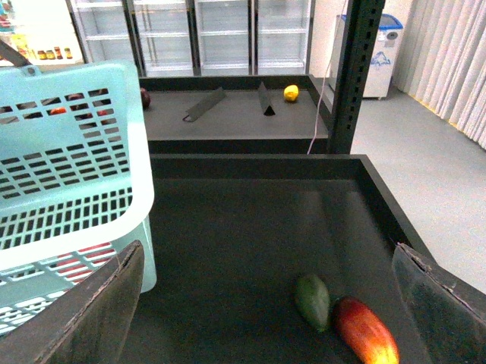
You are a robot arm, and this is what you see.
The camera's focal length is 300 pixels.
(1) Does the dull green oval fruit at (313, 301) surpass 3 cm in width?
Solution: yes
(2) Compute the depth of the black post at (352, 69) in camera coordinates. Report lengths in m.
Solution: about 0.717 m
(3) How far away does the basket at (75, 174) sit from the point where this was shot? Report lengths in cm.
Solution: about 47.4 cm
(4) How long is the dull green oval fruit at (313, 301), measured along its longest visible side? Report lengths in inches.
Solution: about 3.5 in
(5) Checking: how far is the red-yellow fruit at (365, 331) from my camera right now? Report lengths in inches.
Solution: about 16.9 in
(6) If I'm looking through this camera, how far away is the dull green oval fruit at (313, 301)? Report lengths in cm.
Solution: about 48.2 cm
